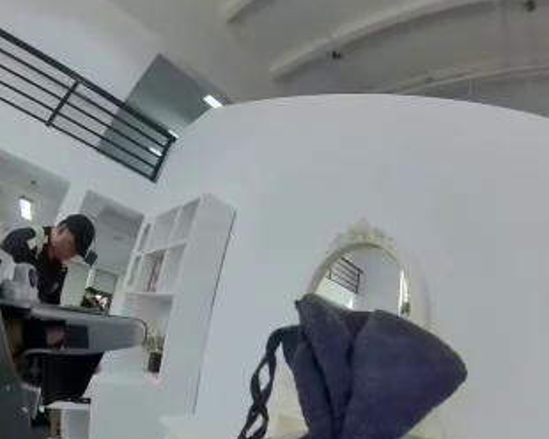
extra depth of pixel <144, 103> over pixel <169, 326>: 3.15 m
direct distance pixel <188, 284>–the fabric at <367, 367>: 1.61 m
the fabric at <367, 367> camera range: 0.08 m
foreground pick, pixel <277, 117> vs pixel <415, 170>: Pixel <415, 170>
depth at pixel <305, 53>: 5.19 m
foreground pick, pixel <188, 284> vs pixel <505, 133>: Pixel <505, 133>
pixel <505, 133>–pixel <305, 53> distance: 5.20 m
